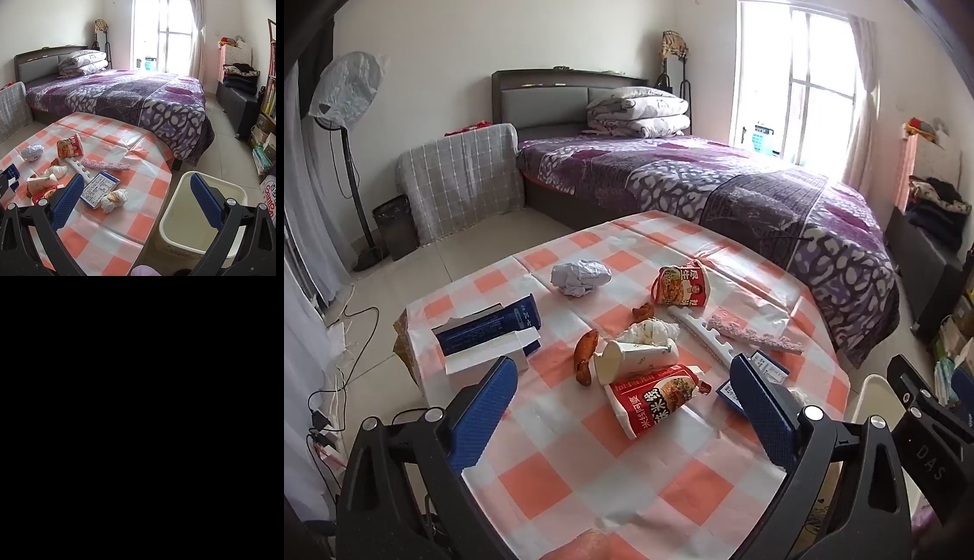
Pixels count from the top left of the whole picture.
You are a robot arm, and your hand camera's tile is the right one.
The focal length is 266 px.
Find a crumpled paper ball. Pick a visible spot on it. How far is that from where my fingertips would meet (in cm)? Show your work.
Where the fingertips would meet: at (623, 354), depth ≈ 13.1 cm
Crumpled paper ball: at (579, 278), depth ≈ 39.7 cm
Ahead = object depth − fingertip depth = 39.7 − 13.1 = 26.6 cm
Right of the fingertips ≈ -6.6 cm
Down from the fingertips ≈ -4.5 cm
Straight-line distance = √(ahead² + right² + down²) = √(26.6² + (-6.6)² + (-4.5)²) = 27.8 cm
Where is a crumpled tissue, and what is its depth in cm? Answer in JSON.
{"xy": [655, 332], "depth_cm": 33.2}
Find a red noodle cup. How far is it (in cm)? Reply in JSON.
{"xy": [655, 397], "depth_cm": 23.5}
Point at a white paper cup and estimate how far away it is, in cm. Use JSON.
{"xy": [636, 360], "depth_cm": 25.0}
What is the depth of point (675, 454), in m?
0.227
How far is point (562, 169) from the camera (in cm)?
103.6
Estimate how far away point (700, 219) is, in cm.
67.1
